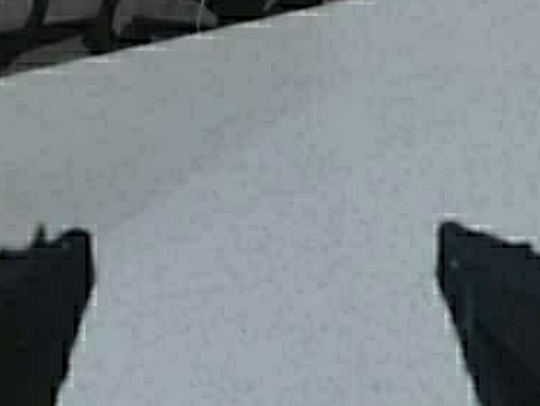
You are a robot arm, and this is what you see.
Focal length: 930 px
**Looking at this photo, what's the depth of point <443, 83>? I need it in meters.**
Approximately 0.59 meters.

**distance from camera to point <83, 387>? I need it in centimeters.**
Approximately 50 centimeters.

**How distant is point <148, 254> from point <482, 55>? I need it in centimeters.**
Approximately 25 centimeters.

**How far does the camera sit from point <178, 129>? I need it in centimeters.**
Approximately 60 centimeters.

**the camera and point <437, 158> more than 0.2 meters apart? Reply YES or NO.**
YES.

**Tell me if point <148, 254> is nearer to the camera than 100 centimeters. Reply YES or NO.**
YES.

